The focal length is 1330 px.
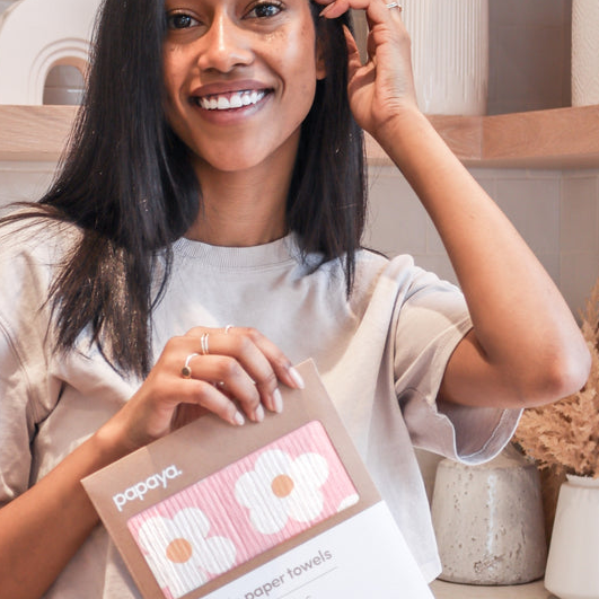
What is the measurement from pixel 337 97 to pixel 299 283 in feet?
0.59

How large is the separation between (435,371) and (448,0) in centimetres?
84

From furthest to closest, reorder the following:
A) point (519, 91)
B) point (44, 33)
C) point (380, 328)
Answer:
1. point (519, 91)
2. point (44, 33)
3. point (380, 328)

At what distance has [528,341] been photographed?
1.09 m

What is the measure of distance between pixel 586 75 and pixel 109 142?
884mm

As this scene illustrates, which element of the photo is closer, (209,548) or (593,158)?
(209,548)

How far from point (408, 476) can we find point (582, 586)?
2.12 feet

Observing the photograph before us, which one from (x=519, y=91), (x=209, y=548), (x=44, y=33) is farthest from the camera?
(x=519, y=91)

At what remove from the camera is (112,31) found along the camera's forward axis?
3.70ft

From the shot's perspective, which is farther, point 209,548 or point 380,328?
point 380,328

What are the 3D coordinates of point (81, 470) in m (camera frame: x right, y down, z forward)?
(-0.16, 0.13, 1.00)

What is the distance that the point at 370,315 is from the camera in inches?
46.7

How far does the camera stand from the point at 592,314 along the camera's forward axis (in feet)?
6.23

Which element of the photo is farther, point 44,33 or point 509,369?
point 44,33

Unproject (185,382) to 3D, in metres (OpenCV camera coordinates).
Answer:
(-0.08, 0.06, 0.95)

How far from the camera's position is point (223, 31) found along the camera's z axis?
1.09m

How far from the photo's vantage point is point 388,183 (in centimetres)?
202

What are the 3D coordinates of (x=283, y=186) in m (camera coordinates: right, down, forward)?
(-0.01, -0.10, 1.24)

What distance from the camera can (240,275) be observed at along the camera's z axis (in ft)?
3.87

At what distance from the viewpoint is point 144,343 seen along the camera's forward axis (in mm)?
1090

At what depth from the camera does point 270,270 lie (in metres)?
1.20

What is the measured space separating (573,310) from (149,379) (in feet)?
4.15

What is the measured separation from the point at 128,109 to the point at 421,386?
353 millimetres
